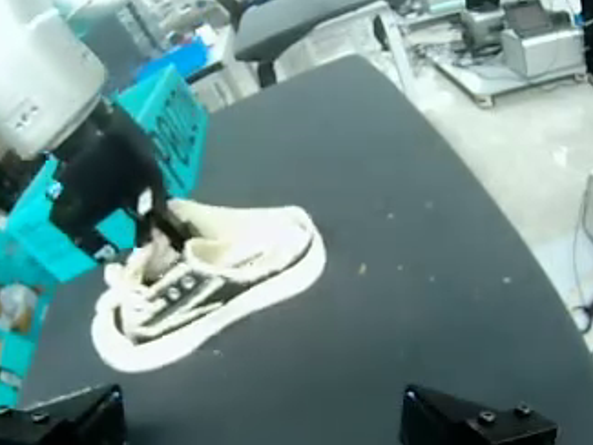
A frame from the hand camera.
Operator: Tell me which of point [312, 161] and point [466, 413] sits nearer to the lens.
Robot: point [466, 413]
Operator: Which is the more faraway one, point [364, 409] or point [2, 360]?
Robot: point [2, 360]
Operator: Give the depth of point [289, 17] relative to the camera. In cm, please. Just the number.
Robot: 147.6
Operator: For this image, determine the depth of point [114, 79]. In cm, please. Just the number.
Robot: 174.3
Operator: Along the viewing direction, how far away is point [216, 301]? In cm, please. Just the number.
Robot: 36.1
